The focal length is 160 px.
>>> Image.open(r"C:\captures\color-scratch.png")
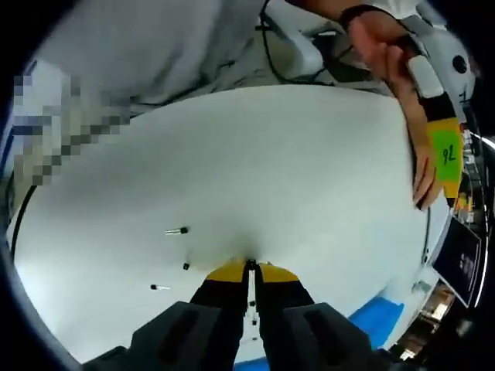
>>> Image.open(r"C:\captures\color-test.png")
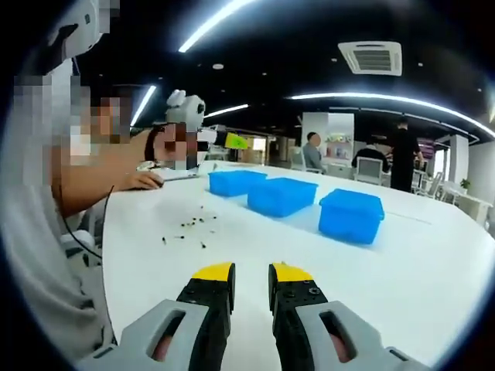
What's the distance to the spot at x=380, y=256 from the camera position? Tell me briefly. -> Estimated at 0.171 m.
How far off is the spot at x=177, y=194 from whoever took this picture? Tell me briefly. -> Maybe 0.444 m.
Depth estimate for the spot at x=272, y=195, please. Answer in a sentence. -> It's roughly 0.329 m from the lens.
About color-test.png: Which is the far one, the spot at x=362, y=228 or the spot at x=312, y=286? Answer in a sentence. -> The farther one is the spot at x=362, y=228.
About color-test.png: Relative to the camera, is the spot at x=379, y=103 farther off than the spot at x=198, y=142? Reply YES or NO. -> YES
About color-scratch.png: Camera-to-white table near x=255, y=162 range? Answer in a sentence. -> Its depth is about 0.125 m.
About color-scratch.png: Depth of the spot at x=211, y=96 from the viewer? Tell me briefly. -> 0.120 m or so.
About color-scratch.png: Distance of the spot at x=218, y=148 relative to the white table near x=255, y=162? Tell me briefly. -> Around 0.031 m.
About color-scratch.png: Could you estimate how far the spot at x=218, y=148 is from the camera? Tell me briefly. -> 0.120 m.
